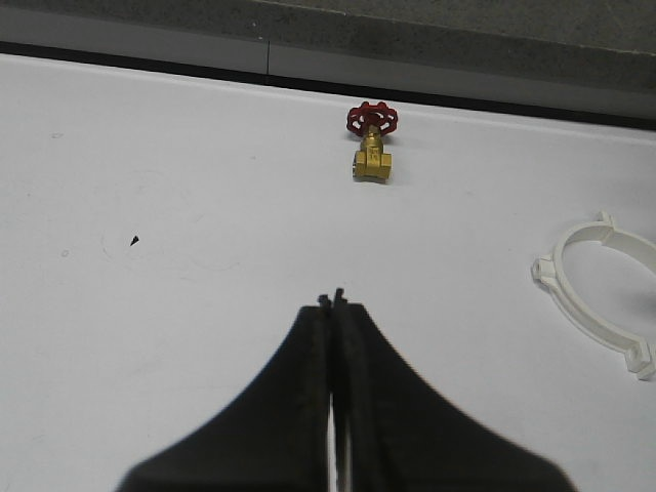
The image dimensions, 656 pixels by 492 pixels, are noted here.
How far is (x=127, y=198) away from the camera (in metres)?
0.44

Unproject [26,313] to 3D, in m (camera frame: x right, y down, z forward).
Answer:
(-0.217, 0.064, 0.363)

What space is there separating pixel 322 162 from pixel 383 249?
0.382ft

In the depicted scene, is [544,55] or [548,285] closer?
[548,285]

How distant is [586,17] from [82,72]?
546mm

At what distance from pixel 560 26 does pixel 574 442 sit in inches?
15.90

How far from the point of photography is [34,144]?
1.536 ft

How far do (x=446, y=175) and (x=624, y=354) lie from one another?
21.8 cm

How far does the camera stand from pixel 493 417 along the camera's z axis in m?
0.35

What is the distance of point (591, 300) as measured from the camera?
0.43 meters

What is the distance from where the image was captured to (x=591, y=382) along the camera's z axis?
379 mm

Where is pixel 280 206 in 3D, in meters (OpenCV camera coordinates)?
(-0.044, -0.015, 0.456)

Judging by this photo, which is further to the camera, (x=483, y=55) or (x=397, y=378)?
(x=483, y=55)

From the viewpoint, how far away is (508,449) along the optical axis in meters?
0.07

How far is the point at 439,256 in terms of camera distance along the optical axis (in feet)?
1.45

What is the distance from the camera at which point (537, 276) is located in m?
0.43

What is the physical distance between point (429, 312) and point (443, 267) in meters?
0.05

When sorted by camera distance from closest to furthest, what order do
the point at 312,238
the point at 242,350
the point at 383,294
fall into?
the point at 242,350
the point at 383,294
the point at 312,238

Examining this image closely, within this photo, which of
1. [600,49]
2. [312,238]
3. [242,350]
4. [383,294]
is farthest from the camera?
[600,49]

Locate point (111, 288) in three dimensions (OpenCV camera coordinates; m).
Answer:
(-0.165, 0.050, 0.383)

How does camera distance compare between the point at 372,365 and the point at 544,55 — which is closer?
the point at 372,365

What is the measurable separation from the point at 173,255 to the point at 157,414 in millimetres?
127

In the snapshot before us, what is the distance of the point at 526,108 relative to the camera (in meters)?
0.58
